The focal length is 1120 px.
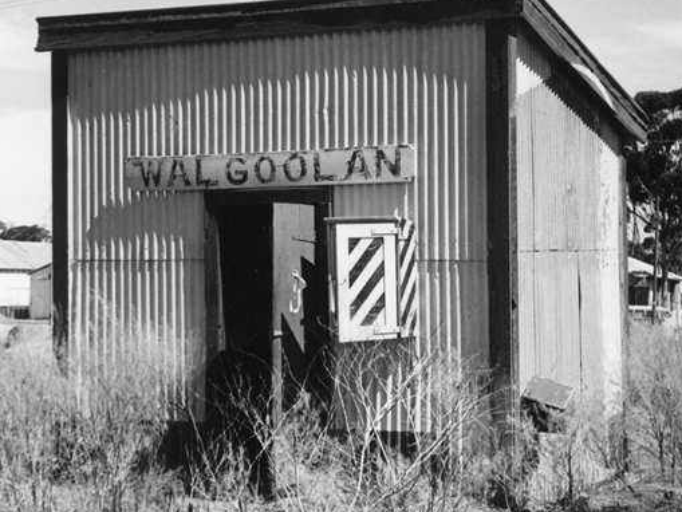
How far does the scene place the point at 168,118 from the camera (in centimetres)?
1182

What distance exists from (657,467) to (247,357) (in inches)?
173

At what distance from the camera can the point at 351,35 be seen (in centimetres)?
1110

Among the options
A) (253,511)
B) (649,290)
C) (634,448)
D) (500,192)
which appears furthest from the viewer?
(649,290)

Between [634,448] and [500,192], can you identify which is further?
[634,448]

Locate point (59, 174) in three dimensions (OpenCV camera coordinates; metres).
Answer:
(-3.10, -0.89, 12.21)

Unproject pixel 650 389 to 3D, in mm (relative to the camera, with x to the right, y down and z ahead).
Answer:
(3531, 1520, 12879)

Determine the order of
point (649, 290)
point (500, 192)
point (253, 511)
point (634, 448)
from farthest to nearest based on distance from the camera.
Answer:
point (649, 290) > point (634, 448) > point (500, 192) > point (253, 511)

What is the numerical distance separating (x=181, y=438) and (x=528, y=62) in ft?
16.9

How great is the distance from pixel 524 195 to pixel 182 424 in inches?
162

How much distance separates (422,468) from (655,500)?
2134mm

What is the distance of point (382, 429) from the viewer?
10.7 meters

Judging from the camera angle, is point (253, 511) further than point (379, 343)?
No

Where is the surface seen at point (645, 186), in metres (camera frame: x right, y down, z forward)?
(12.67, -2.88, 46.92)

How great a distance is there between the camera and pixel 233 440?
10297 millimetres

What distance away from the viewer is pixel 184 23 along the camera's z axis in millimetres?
11624

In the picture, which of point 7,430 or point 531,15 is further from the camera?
point 531,15

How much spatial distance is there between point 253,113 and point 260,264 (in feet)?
5.10

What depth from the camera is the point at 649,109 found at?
158 feet

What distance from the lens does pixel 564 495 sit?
35.0 ft

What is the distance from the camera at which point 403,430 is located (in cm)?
1059

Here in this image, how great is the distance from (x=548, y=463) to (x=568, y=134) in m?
4.08

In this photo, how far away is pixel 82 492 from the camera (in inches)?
309
